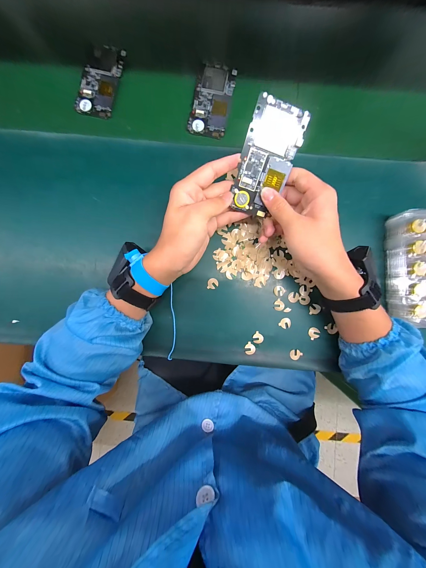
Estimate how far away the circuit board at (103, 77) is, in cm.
34.7
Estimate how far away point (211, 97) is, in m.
0.341
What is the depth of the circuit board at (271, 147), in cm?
25.4
